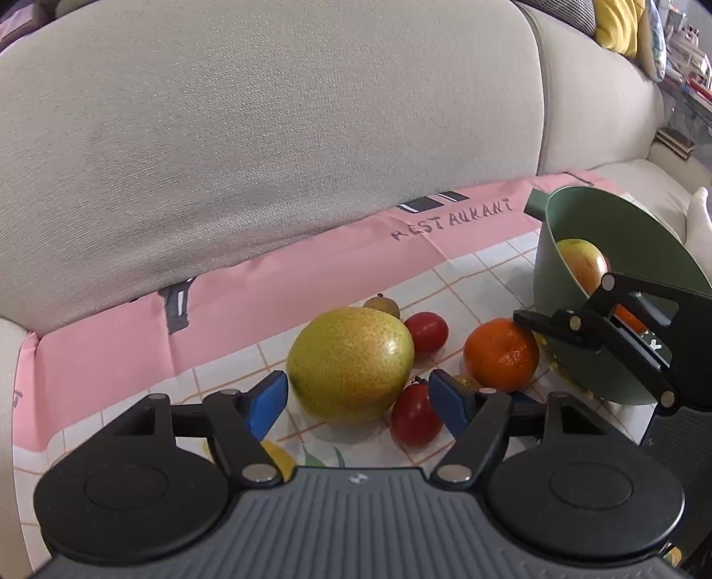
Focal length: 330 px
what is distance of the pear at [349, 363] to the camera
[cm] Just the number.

15.0

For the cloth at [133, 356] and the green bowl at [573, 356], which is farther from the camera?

cloth

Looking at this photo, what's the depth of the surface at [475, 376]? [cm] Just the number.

18.1

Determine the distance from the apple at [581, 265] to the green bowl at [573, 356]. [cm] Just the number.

6.4

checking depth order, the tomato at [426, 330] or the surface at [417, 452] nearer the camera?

surface at [417, 452]

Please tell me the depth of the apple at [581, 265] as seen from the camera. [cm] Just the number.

19.0

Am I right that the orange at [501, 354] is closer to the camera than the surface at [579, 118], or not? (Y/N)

Y.

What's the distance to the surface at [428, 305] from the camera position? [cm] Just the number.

23.7

